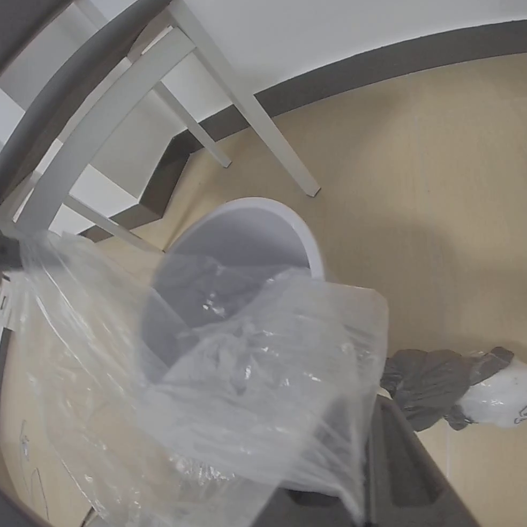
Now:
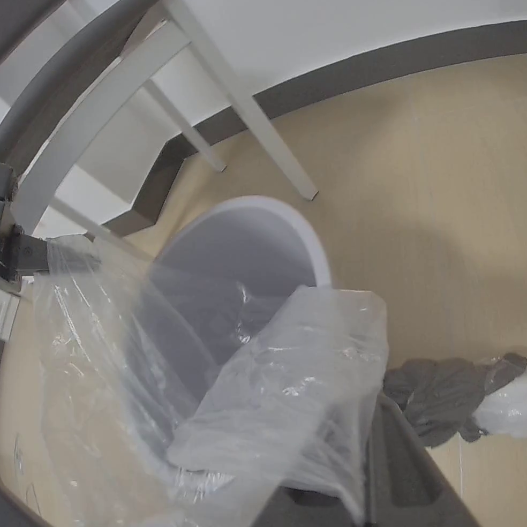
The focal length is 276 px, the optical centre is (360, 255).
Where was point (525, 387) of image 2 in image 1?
[508, 379]
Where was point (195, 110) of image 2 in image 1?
[200, 107]
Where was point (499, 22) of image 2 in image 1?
[499, 21]
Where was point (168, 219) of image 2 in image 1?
[175, 213]
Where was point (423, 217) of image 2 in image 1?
[420, 214]
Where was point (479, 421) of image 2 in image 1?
[464, 409]
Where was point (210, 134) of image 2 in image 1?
[215, 131]
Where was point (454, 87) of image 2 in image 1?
[455, 86]
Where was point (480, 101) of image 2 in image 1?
[479, 101]
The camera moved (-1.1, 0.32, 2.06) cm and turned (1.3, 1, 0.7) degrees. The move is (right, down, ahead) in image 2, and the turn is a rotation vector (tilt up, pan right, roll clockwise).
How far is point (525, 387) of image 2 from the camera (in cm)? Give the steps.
In image 1: (508, 379)
Lens distortion: too large to triangulate
Depth by eye ≈ 23.4 cm
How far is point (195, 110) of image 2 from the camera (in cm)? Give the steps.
In image 1: (200, 107)
Lens distortion: too large to triangulate
Depth by eye ≈ 71.3 cm
